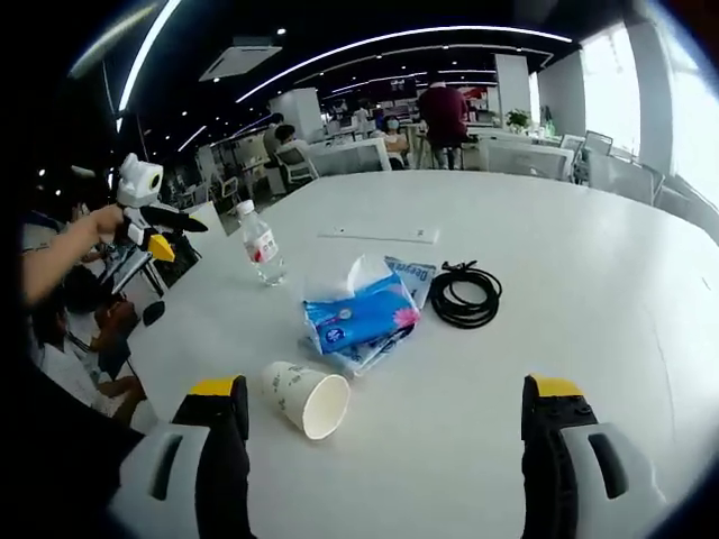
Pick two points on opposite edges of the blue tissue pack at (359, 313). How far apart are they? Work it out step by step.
True span ≈ 13.3 cm
Edges: (313, 329), (410, 297)
Span in pixels = √((410 − 313)² + (329 − 297)²) = 102 px
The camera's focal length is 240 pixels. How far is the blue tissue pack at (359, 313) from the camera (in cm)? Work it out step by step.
Depth = focal length × true span ÷ span in pixels = 240 × 13.3 ÷ 102 = 31.3 cm
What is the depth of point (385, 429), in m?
0.223
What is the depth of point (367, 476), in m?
0.180
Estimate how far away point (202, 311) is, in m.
0.447
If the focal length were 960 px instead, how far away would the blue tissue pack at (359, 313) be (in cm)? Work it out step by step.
Depth = focal length × true span ÷ span in pixels = 960 × 13.3 ÷ 102 = 125.2 cm
